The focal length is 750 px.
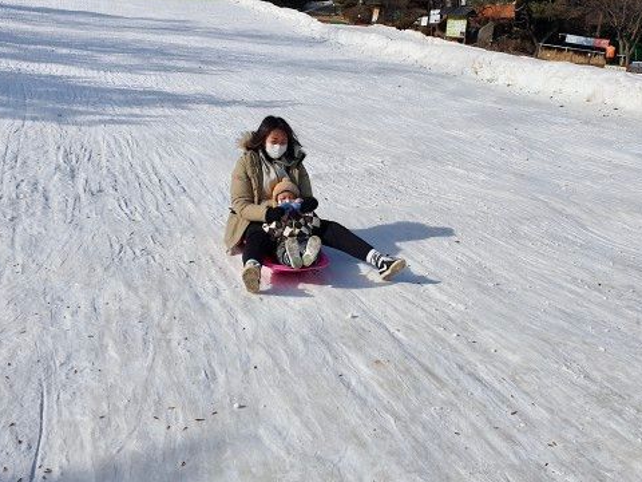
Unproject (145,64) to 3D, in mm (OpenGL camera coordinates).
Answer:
(-3459, 3480, -15102)

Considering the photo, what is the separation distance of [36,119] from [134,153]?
195 cm

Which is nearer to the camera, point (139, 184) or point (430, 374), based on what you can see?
point (430, 374)

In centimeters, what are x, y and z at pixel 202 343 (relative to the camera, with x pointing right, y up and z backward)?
(-62, -54, -404)

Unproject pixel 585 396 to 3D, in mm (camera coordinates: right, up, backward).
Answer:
(1258, -744, -3501)

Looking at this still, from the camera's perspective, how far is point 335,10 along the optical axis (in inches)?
2217

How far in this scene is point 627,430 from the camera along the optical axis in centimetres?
321

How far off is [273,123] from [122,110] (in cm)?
605

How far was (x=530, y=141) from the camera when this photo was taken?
388 inches

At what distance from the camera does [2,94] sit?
10836mm

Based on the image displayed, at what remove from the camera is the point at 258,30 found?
26193 millimetres

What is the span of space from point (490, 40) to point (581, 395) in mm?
34514

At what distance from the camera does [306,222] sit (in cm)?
486

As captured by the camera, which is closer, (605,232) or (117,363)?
(117,363)

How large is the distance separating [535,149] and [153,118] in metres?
5.08

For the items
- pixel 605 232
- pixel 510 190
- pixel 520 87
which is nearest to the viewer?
pixel 605 232

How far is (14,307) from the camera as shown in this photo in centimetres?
438

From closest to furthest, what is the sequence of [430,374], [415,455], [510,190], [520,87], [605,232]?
[415,455] < [430,374] < [605,232] < [510,190] < [520,87]

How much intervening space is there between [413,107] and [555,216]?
20.0 ft

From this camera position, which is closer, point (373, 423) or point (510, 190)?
point (373, 423)

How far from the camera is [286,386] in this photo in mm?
3616

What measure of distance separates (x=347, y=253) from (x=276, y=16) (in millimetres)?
27871

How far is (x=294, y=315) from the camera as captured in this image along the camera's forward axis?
440 centimetres
